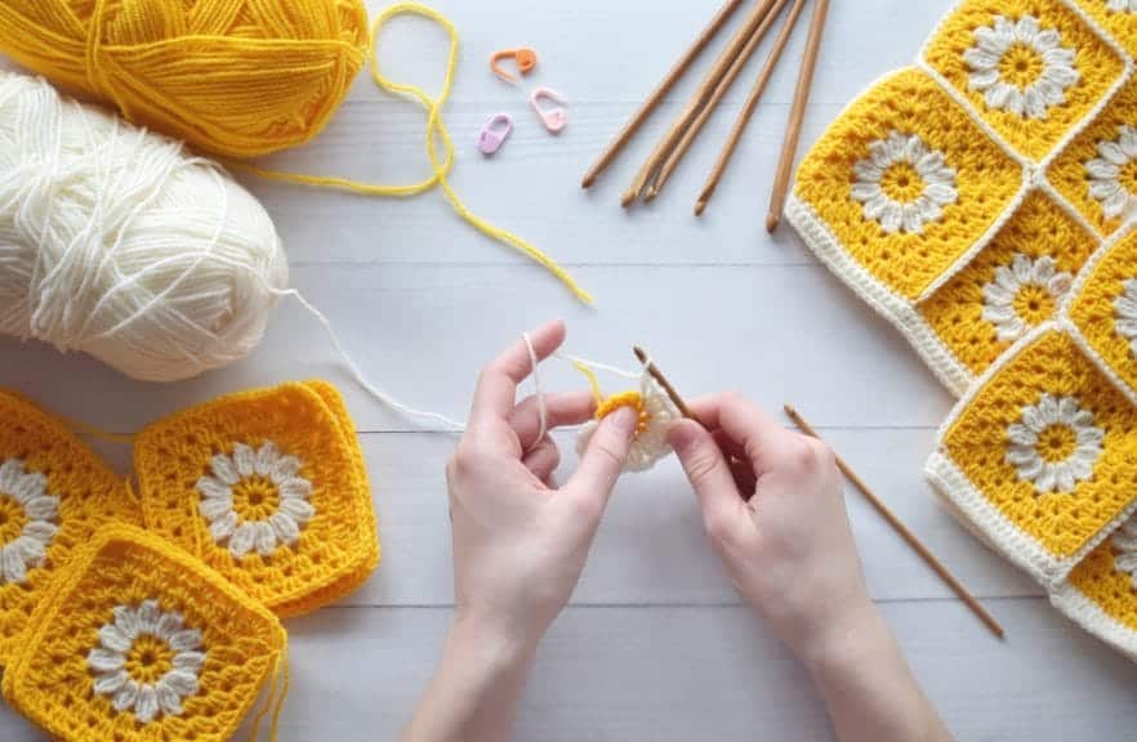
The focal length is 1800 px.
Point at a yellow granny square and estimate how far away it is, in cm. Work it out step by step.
Position in the image: (266, 492)
Edge pixels: (157, 423), (374, 564)
Apparent size = √((374 − 157)² + (564 − 423)²) = 259 px
Physical size ≈ 12.2 cm
Depth = focal length × physical size ÷ apparent size = 1800 × 12.2 ÷ 259 = 84.8 cm
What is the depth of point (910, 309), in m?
0.861
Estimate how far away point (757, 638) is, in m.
0.853
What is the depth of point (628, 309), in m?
0.870
